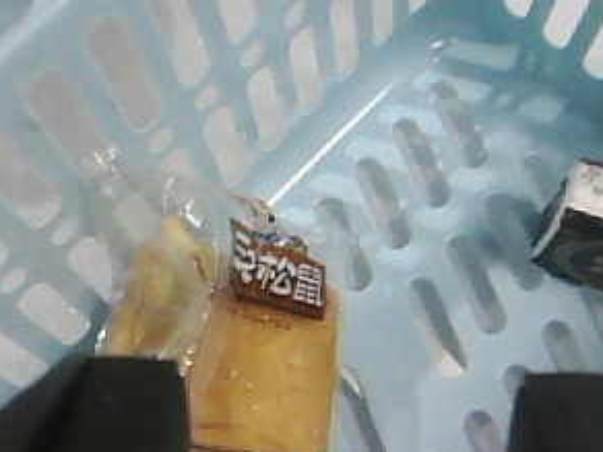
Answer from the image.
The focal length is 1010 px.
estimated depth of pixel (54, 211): 11.2 inches
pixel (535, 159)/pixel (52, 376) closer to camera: Pixel (52, 376)
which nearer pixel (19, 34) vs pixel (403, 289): Pixel (19, 34)
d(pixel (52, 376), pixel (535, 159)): 11.8 inches
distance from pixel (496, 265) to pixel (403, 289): 1.4 inches
